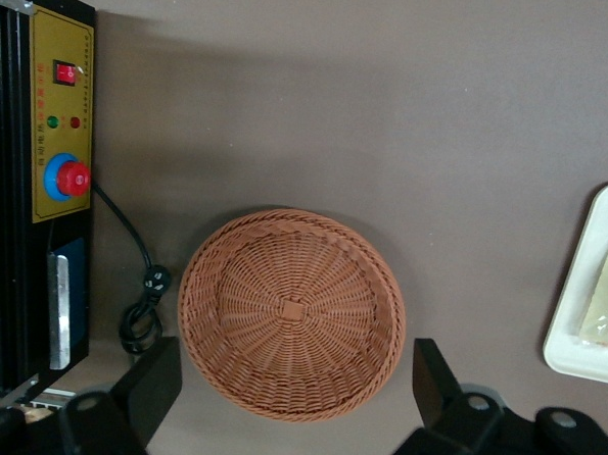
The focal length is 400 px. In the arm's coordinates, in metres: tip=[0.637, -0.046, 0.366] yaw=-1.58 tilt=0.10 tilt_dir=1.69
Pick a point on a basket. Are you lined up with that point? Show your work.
Basket: at (291, 306)
Spot straight below the gripper: (345, 206)
Error right in the image: about -0.073 m
Error up in the image: about -0.135 m
Image right, in the arm's axes = (cos(yaw), sin(yaw)) = (cos(-1.58), sin(-1.58)) = (-0.009, -1.000)
Image up, in the arm's axes = (-sin(yaw), cos(yaw)) = (1.000, -0.009)
Move = error right * image right + error up * image up = -0.073 * (-0.009, -1.000) + (-0.135) * (1.000, -0.009) = (-0.134, 0.074) m
New position = tip + move = (0.637, -0.046) + (-0.134, 0.074) = (0.503, 0.028) m
Distance to move = sqrt((-0.134)^2 + 0.074^2) = 0.153 m
Lined up (within 0.02 m)? 0.153 >= 0.02, so no
